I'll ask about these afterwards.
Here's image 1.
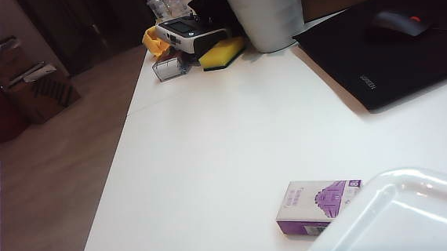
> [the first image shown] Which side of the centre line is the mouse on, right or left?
right
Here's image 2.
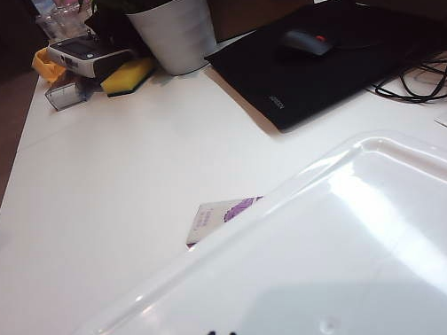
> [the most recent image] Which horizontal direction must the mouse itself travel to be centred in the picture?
left
